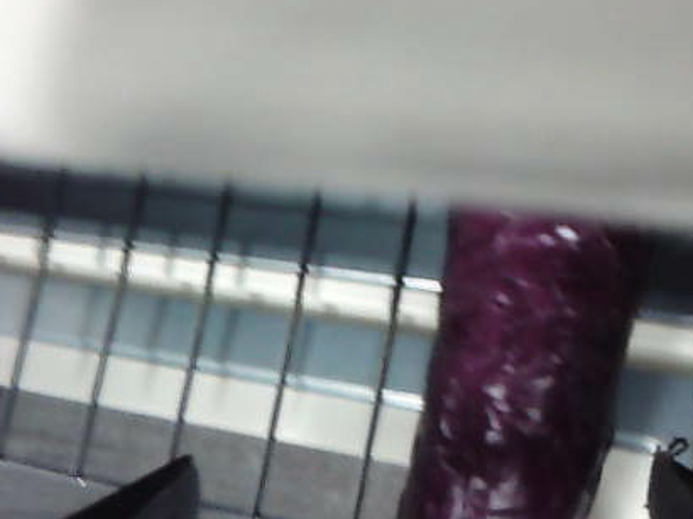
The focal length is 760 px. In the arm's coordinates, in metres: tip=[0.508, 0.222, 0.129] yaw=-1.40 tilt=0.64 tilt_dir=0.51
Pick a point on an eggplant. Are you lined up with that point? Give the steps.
Eggplant: pixel (511, 465)
Going straight down, the gripper lands at: (432, 476)
Gap right in the picture ≈ 0.015 m
Gap up in the picture ≈ 0.001 m
Picture right, in the arm's axes = (cos(yaw), sin(yaw)) = (cos(-1.40), sin(-1.40)) = (0.170, -0.985)
Picture up, in the arm's axes = (-sin(yaw), cos(yaw)) = (0.985, 0.170)
Move = gap right × picture right + gap up × picture up = 0.015 × (0.170, -0.985) + 0.001 × (0.985, 0.170) = (0.004, -0.015) m
New position = tip + move = (0.508, 0.222) + (0.004, -0.015) = (0.512, 0.207) m
Distance to move = √(0.004² + (-0.015)²) = 0.016 m
Lined up (within 0.02 m)? 0.016 < 0.02, so yes
